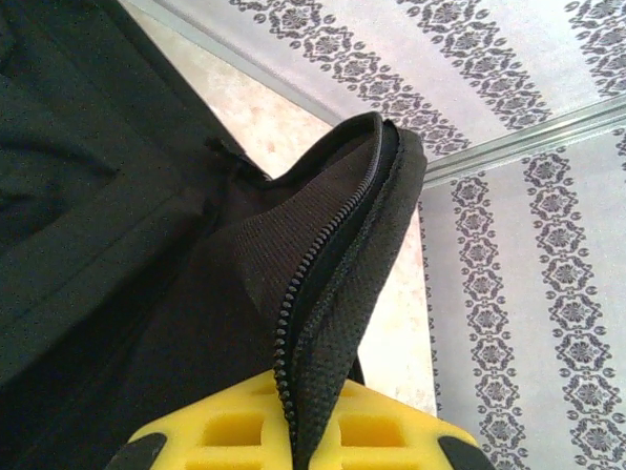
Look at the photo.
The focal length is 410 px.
Question: Seen from the camera, which is farther off, pixel <597, 220> or pixel <273, 73>?
Answer: Pixel <597, 220>.

Question: If I'm looking through this camera, how far away is pixel <516, 321>, in inches?
Answer: ~27.4 inches.

Question: Depth reading at pixel <523, 324>, in inches?
Answer: ~27.0 inches.

Question: How long would a straight line from pixel <273, 73> to pixel <551, 175> be, in inches?
Answer: ~19.5 inches.

Question: Work out how far pixel <551, 175> is from the camera's viewpoint. Measure in inches.
Answer: ~27.8 inches.

Question: Which of these is closer to the viewer: pixel <460, 121> or pixel <389, 377>?
Answer: Pixel <389, 377>.

Question: Distance from pixel <516, 321> to pixel <460, 121>, in inches?
Answer: ~13.6 inches.

